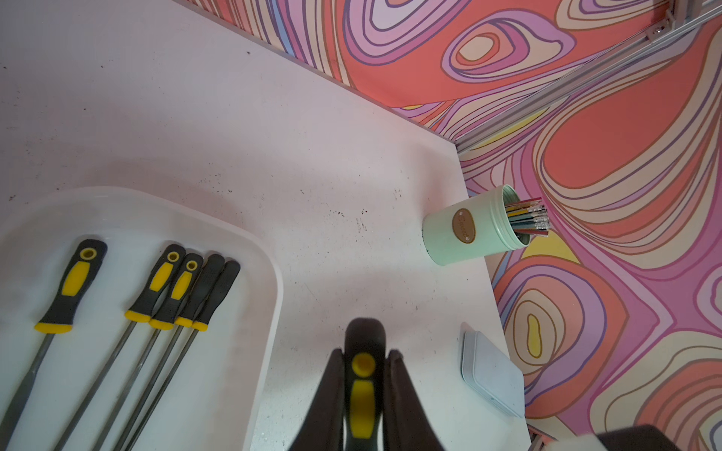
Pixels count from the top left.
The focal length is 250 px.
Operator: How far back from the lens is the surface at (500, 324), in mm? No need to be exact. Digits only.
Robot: 609
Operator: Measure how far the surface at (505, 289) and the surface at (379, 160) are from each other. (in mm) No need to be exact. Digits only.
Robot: 482
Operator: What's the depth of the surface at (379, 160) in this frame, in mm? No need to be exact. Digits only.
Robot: 480
